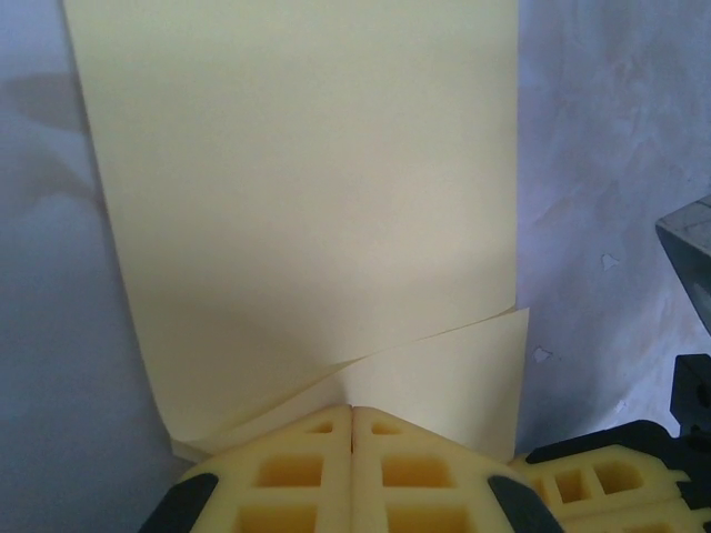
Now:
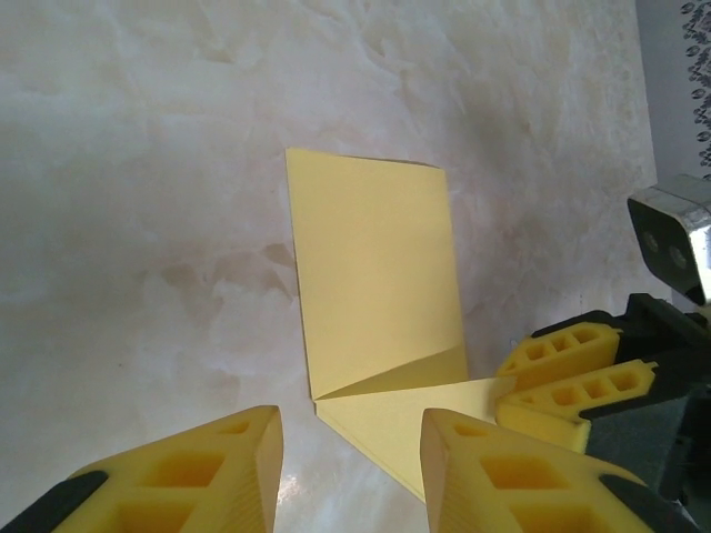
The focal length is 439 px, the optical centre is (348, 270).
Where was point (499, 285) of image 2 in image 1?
[597, 166]
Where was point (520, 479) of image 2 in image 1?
on the gripper
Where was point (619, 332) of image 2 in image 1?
moved
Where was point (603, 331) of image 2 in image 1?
moved
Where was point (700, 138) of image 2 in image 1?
out of view
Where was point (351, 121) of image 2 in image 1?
out of view
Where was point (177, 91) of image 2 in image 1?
out of view
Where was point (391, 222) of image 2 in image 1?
[395, 33]
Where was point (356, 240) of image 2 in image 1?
[304, 72]
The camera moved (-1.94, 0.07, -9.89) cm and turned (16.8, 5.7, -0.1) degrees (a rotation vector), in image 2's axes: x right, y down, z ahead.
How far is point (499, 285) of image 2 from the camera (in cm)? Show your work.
In image 1: (597, 166)
Lens distortion: small
Corrected for the turn = (597, 166) rotated by (-16.8, -5.7, 0.1) degrees = (537, 299)
Shift in x = 537 − 499 = 38 px
Pixels from centre = 537 − 348 = 189 px
Depth = (focal length × move right − pixels from centre × move ahead) / shift = (439 × (-1.94) − 189 × (-9.89)) / 38 = (-851.66 − (-1869.21)) / 38 = 1017.55 / 38 = 26.8 cm
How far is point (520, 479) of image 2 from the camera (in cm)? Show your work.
In image 1: it moves with the camera, so can't triangulate
Estimated depth ≈ 7.4 cm
